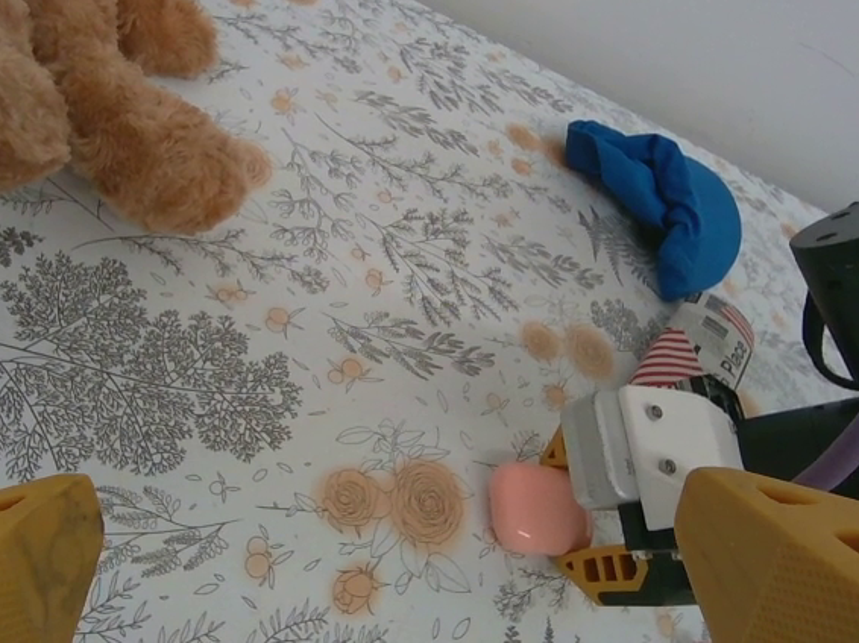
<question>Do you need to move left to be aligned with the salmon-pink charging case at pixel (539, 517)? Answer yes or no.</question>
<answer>No.</answer>
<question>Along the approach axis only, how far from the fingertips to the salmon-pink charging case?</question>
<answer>Depth-wise, along the approach, the salmon-pink charging case lies in front of the fingers by 5.9in.</answer>
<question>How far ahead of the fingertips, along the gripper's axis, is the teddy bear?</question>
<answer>In the pointing direction, the distance still to close between the jaws and the teddy bear is 8.9in.</answer>
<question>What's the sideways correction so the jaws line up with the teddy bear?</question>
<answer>Seen from the wrist camera, the teddy bear is offset from the fingertips by 6.3in to the left.</answer>
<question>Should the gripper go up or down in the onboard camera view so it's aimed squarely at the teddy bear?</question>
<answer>For pointing at the teddy bear, the required shift in the wrist image is up.</answer>
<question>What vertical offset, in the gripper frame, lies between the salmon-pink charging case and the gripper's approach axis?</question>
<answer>In tool coordinates, the vertical delta from the gripper's pointing axis to the salmon-pink charging case is 6.5in down.</answer>
